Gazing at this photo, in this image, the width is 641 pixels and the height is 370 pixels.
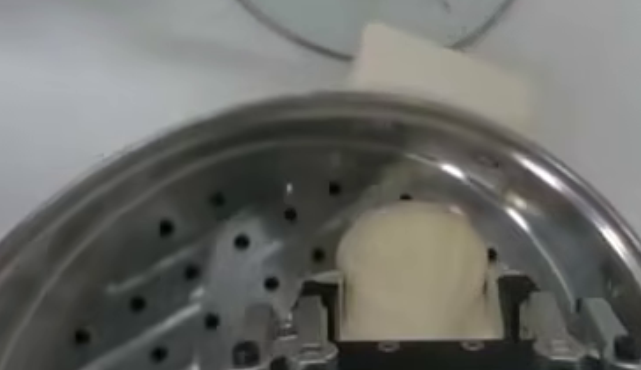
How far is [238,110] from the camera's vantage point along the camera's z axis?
257 millimetres

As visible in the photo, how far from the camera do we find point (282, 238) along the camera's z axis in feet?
0.92

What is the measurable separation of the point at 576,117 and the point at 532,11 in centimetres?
9.6

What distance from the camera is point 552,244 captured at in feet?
0.85

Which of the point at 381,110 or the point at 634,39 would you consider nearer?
the point at 381,110

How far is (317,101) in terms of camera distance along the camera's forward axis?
0.26m

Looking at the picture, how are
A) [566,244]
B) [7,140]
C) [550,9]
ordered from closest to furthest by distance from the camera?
[566,244] → [7,140] → [550,9]

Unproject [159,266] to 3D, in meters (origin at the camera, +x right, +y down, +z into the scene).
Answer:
(-0.072, 0.037, 0.276)

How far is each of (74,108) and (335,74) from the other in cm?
18.0

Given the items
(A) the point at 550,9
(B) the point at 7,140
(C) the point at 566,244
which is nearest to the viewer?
(C) the point at 566,244

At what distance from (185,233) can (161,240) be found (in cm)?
1.1

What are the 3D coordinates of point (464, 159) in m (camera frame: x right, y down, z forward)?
(0.066, -0.012, 0.260)

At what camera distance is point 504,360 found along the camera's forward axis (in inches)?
6.04

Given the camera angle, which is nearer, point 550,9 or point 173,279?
point 173,279

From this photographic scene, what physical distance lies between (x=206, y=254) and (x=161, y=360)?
5.0 centimetres

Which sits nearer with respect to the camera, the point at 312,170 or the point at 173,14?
the point at 312,170

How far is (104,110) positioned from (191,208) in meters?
0.17

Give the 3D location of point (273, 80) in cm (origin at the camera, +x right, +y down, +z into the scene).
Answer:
(-3.3, -7.7, 42.7)

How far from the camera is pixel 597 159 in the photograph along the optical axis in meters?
0.46

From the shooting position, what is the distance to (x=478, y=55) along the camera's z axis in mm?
450

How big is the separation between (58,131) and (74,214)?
0.18 meters

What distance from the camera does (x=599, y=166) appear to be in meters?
0.46

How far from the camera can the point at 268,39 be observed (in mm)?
429
